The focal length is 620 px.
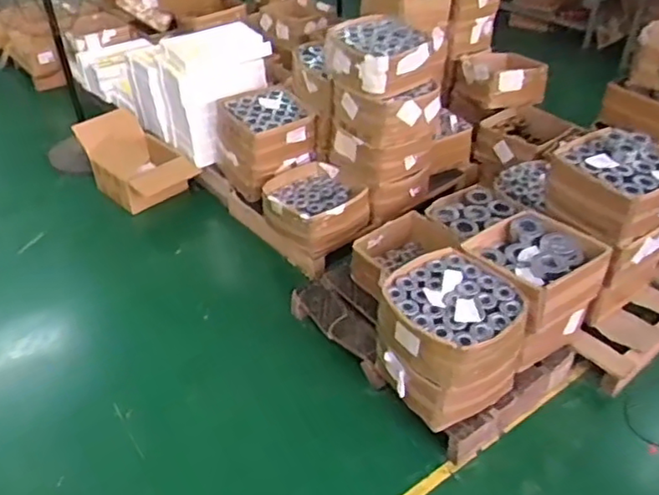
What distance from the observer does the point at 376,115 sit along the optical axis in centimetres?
215.5

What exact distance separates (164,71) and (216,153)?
15.39 inches

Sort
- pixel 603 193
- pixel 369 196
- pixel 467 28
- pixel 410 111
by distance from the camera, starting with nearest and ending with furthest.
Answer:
pixel 603 193
pixel 410 111
pixel 369 196
pixel 467 28

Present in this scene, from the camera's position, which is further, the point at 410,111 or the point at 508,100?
the point at 508,100

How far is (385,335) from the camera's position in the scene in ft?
5.720

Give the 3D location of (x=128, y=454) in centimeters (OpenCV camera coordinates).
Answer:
(-59.8, 61.5, 183.5)

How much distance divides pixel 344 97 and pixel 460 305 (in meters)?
0.958

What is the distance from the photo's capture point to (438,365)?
5.264ft

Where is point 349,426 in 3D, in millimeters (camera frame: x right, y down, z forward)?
(65, 569, 1967)

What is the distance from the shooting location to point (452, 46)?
269.5 cm

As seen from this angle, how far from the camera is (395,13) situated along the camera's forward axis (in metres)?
2.596

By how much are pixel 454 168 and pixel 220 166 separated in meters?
1.061

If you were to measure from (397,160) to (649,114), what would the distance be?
1054mm

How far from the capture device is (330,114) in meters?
2.375

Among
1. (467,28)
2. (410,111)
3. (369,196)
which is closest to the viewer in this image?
(410,111)

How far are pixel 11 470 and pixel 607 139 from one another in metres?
1.980

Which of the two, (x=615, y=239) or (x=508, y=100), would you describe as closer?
(x=615, y=239)

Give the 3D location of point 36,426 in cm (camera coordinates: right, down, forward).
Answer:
(-85.2, 51.9, 179.5)

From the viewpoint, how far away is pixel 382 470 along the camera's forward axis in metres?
1.880

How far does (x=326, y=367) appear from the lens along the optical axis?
6.781ft

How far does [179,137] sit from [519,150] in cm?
144.4

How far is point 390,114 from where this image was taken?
2.103 m
